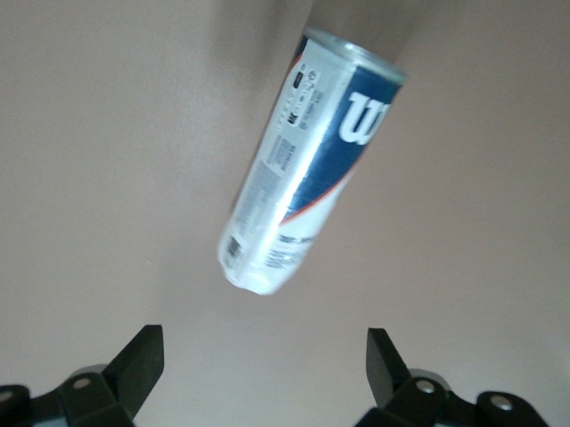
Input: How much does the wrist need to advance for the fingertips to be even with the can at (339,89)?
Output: 5.2 cm more.
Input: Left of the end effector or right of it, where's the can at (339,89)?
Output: The can at (339,89)? right.
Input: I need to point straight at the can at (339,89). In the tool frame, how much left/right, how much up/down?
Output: You'd move 4.1 cm right and 13.4 cm up.
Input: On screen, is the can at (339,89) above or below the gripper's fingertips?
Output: In the shot, the can at (339,89) is above the gripper's fingertips.
